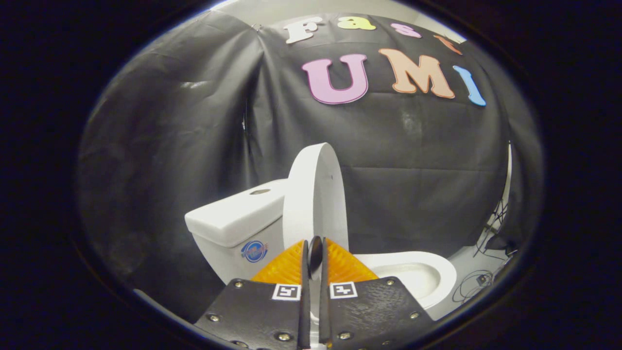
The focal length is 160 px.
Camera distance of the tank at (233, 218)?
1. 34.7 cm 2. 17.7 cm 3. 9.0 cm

2.

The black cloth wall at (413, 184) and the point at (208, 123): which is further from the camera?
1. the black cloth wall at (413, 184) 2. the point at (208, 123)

1.

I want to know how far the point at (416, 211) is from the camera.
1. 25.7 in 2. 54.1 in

1.

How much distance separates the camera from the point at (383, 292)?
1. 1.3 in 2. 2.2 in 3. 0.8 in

2.

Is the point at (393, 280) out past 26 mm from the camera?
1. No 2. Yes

2.

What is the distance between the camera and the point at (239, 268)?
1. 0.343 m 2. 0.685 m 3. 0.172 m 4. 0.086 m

3.

